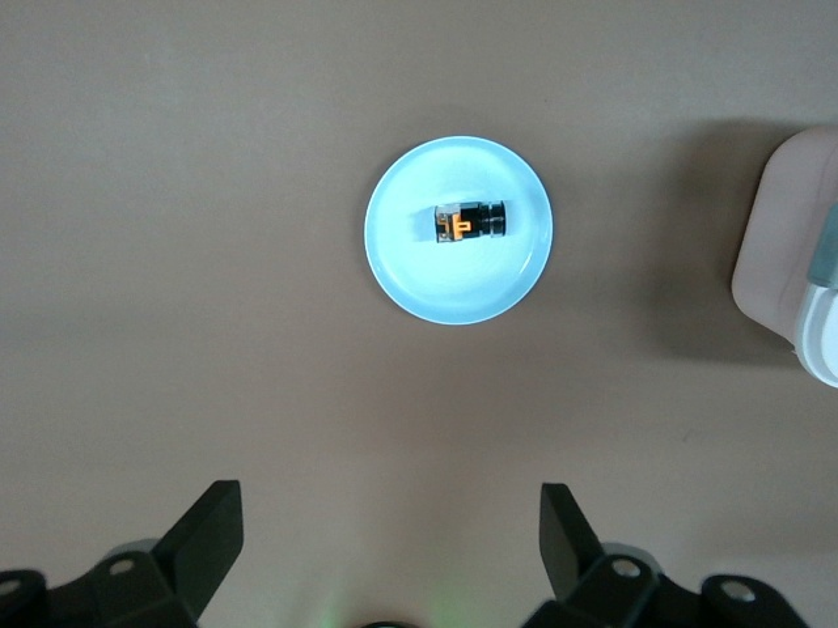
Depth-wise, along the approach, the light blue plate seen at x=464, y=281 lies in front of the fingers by 14.8in.
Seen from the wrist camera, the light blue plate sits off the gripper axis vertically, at 2.7in up.
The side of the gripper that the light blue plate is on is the right.
